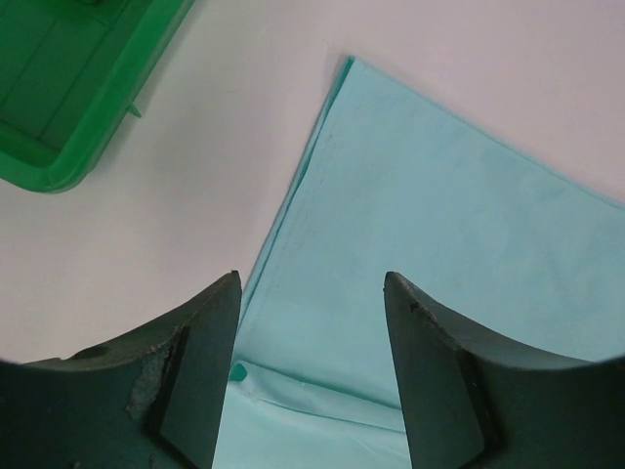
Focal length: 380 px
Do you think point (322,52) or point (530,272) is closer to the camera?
Point (322,52).

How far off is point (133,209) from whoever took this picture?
About 9.5 inches.

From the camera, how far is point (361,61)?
About 10.9 inches.

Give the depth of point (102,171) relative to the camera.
About 9.3 inches.

